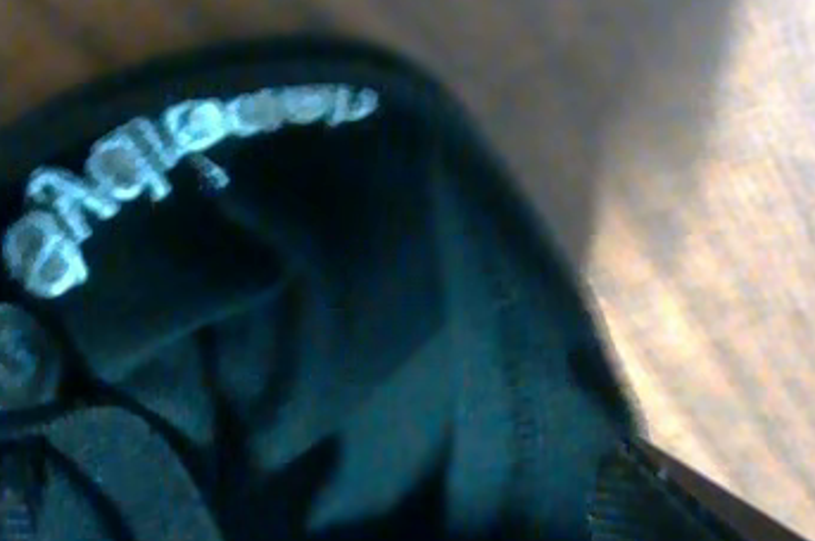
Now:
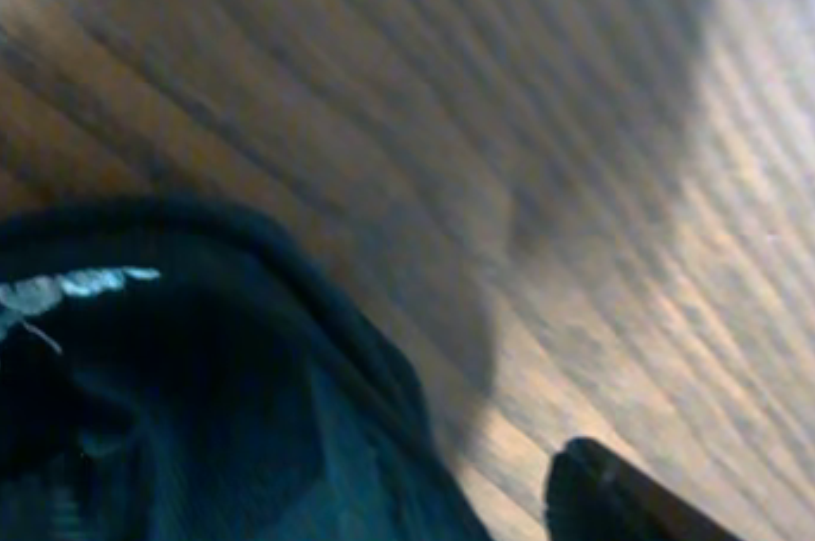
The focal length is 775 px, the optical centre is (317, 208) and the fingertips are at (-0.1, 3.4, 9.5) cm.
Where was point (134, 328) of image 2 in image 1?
[292, 168]
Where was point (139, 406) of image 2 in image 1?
[291, 247]
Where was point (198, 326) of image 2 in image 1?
[349, 171]
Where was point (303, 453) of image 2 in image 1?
[423, 306]
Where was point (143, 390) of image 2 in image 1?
[297, 231]
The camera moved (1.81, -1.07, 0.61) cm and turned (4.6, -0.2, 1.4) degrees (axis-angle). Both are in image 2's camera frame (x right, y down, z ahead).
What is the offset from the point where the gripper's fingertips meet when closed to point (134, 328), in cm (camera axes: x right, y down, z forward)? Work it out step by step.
Same point in image 1: (292, 168)
Lens distortion: small
Corrected for the turn = (292, 168) rotated by (-4.6, 0.2, -1.4) degrees = (295, 231)
Disparity in x = 295 - 134 = 161 px
Pixels from centre = 295 - 317 = -22 px
Depth = (focal length × move right - pixels from centre × move ahead) / disparity = (775 × 1.81 - (-22) × 0.61) / 161 = (1402.75 - (-13.42)) / 161 = 1416.17 / 161 = 8.8 cm
Right of the camera = (x - centre x) × depth / focal length = (134 - 317) × 8.8 / 775 = -2.1 cm
Down from the camera = (y - centre y) × depth / focal length = (328 - 208) × 8.8 / 775 = 1.4 cm
From the fingertips = (right, down, depth) - fingertips = (-2.1, 1.4, 8.8) - (-0.1, 3.4, 9.5) = (-2.0, -2.0, -0.7) cm
If I closed now, would that point be between the fingertips? no
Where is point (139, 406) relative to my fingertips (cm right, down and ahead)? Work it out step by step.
Same point in image 1: (291, 247)
Lens distortion: small
Corrected for the turn = (291, 247) rotated by (-4.6, 0.2, -1.4) degrees = (295, 310)
Disparity in x = 295 - 139 = 156 px
Pixels from centre = 295 - 317 = -22 px
Depth = (focal length × move right - pixels from centre × move ahead) / disparity = (775 × 1.81 - (-22) × 0.61) / 156 = (1402.75 - (-13.42)) / 156 = 1416.17 / 156 = 9.1 cm
Right of the camera = (x - centre x) × depth / focal length = (139 - 317) × 9.1 / 775 = -2.1 cm
Down from the camera = (y - centre y) × depth / focal length = (406 - 208) × 9.1 / 775 = 2.3 cm
From the fingertips = (right, down, depth) - fingertips = (-2.1, 2.3, 9.1) - (-0.1, 3.4, 9.5) = (-2.0, -1.1, -0.4) cm
If I closed now, would that point be between the fingertips? maybe
